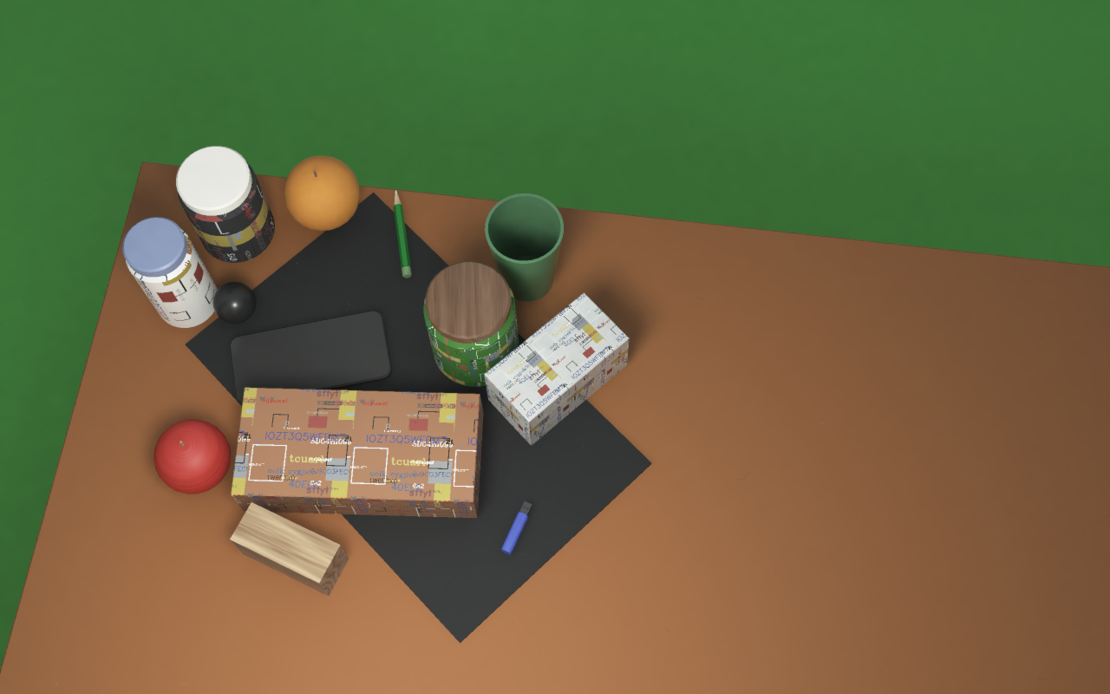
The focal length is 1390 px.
Input: Find the distance between point [356, 203] and the camera. Answer in metres. Number only.
Output: 1.43
Input: Tell me the distance from the viewpoint to the box seen at [359, 452]. Answer in metres. Number only.
Output: 1.31
Input: Find the depth of point [846, 483]. Answer in metres. Number only.
Output: 1.35
Input: What distance is the jar seen at [470, 321] from the camera at (metres)? Number only.
Output: 1.28
Input: Is the ball seen at [234, 302] at less than 3 m from the camera? (Y/N)
Output: Y
Input: Can you tell how far the cup seen at [525, 240] is from the camera (metres)? Number only.
Output: 1.42
Input: What's the distance between the ball seen at [234, 302] and the box seen at [359, 452] (metres)? Number only.
Output: 0.21
